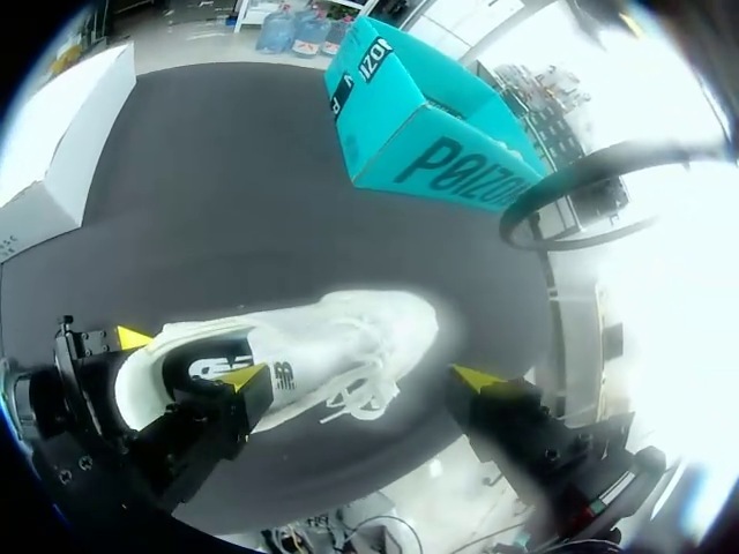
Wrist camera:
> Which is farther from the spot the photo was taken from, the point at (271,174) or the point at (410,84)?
The point at (271,174).
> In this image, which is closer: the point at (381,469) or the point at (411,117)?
The point at (411,117).
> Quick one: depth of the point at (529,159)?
39.9 cm.
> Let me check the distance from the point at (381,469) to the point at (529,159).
63.2 cm.
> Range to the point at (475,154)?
25.9 cm.
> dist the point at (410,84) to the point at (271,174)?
18.6 cm.
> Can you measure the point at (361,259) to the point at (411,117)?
17.0 cm.
